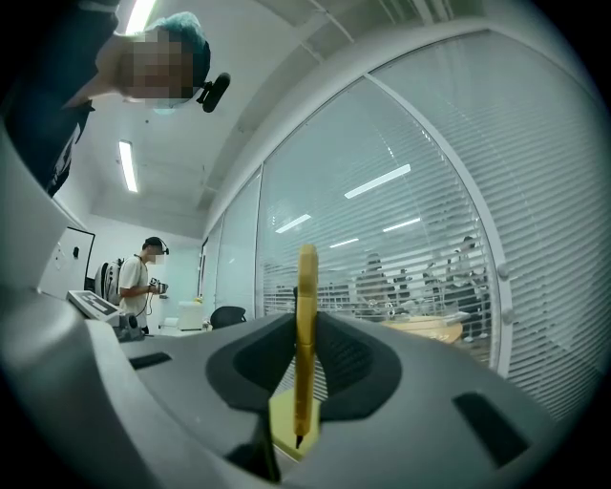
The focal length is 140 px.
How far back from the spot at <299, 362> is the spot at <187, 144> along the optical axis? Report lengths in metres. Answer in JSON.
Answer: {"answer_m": 1.588}
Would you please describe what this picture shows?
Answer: A gripper holds a slim yellow tool upright in an office-like room, with a person leaning in at the upper left, another standing in the background, and a glass partition with blinds on the right.
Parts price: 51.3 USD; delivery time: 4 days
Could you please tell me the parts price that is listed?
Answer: 51.3 USD
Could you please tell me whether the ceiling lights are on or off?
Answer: They are on.
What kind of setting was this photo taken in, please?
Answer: An indoor, office-like room
